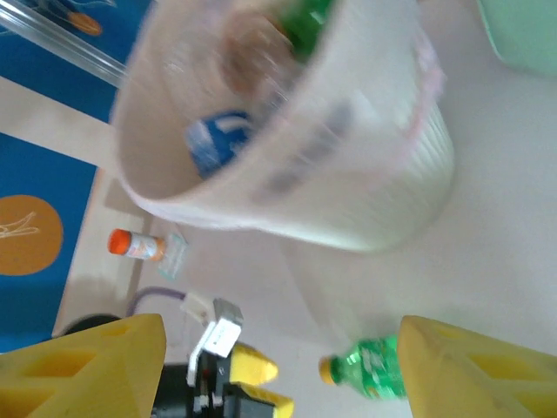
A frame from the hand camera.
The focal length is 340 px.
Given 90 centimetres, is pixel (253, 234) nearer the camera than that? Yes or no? yes
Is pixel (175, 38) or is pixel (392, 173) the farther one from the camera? pixel (175, 38)
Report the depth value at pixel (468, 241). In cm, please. roughly 37.4 centimetres
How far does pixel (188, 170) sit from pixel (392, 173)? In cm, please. roughly 20.5 centimetres
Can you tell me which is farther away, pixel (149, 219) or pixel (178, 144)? pixel (149, 219)
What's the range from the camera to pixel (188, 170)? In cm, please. roughly 35.8 centimetres
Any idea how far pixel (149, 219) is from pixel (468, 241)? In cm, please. roughly 72.0 centimetres
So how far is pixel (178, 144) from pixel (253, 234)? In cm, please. roughly 26.1 centimetres
